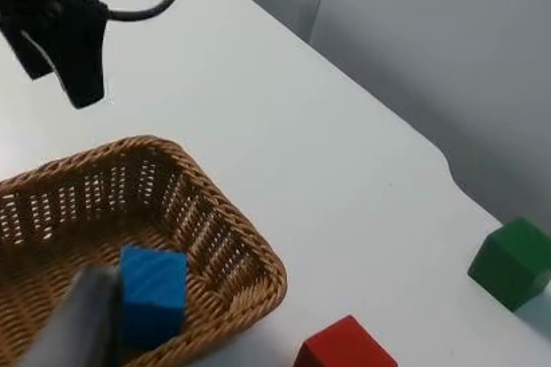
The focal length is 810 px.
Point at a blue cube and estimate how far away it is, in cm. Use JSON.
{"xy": [152, 273], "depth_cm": 59.0}
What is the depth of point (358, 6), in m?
0.966
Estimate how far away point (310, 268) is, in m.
0.703
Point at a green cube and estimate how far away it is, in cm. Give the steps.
Pixel: (515, 263)
Edge pixels: (491, 293), (541, 230)
Span in pixels = √((541 - 491)² + (293 - 230)²) = 80 px
True span ≈ 6.9 cm
Depth = focal length · true span / span in pixels = 810 · 6.9 / 80 = 69.9 cm
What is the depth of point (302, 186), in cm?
78.3
